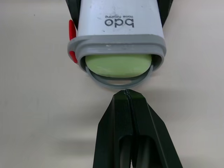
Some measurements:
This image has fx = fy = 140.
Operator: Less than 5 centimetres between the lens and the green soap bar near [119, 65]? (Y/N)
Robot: N
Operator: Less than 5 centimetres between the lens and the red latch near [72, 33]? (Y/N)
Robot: N
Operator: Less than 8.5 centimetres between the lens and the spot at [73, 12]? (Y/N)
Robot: N
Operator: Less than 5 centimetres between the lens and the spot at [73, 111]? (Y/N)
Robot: N
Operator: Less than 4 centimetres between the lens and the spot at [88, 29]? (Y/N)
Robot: N
